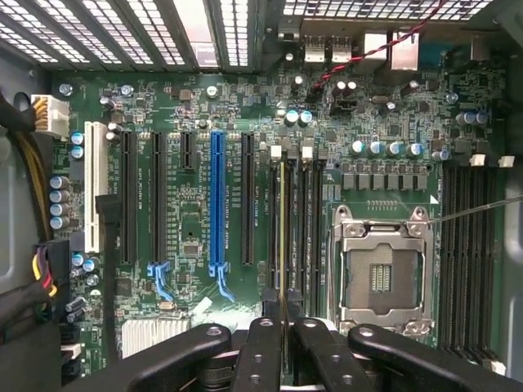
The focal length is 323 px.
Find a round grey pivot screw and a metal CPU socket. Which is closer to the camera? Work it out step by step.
Round grey pivot screw: pixel (214, 332), depth ≈ 10.0 cm
Metal CPU socket: pixel (381, 273), depth ≈ 22.9 cm
Comparison: 10.0 < 22.9
Closer to the camera: round grey pivot screw
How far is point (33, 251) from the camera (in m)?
0.199
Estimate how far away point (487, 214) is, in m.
0.228
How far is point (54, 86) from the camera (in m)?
0.220
